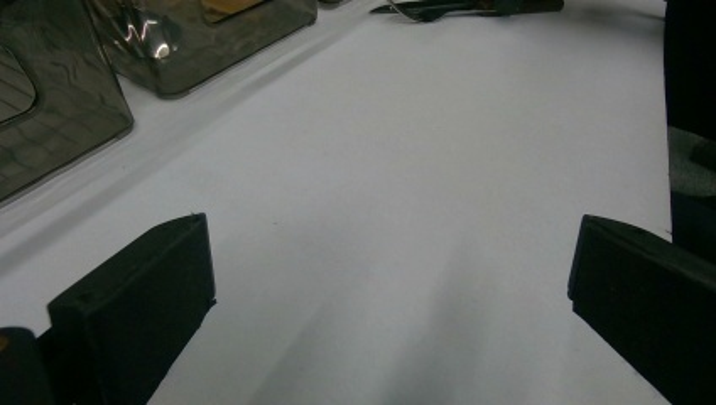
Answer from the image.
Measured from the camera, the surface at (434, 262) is 0.16 m away.
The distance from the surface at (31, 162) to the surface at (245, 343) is 0.12 m.
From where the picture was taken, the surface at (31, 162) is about 0.15 m away.
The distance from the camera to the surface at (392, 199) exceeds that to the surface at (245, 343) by 0.05 m.
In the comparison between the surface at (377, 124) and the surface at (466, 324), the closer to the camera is the surface at (466, 324).
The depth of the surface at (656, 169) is 0.22 m.
